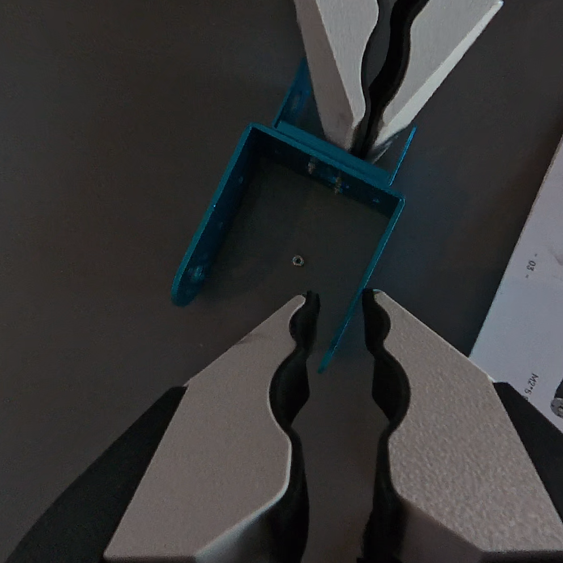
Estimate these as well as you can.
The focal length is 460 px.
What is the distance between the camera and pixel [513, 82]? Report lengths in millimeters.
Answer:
Approximately 172 mm.
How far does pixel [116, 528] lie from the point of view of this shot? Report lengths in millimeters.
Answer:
Approximately 68 mm.
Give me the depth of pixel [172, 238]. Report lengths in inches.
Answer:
Approximately 7.1 in.
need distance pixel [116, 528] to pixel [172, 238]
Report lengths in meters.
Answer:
Approximately 0.124 m.
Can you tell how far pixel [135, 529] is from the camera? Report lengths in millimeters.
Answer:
Approximately 67 mm.
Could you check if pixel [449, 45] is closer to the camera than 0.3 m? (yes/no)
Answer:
Yes.
